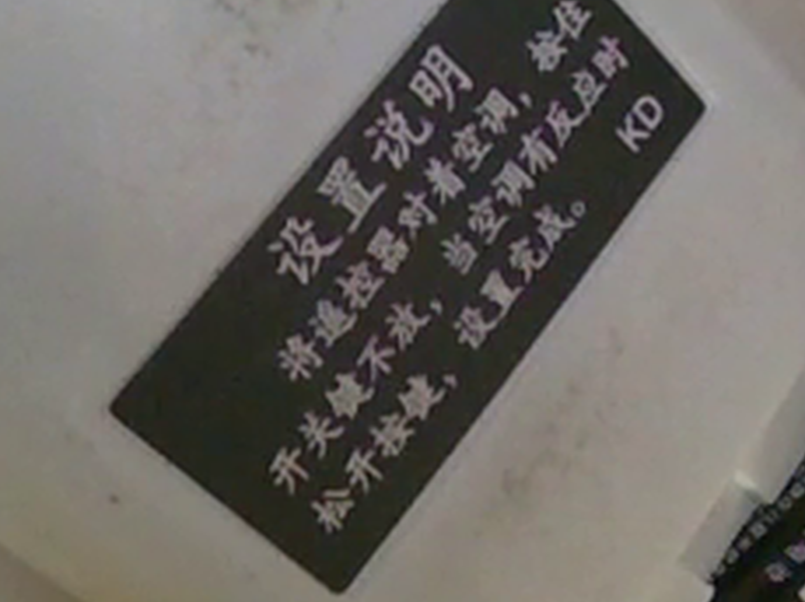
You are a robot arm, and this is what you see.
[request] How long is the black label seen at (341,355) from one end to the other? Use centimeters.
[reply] 4 centimeters
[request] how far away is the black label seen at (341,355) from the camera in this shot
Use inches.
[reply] 3 inches
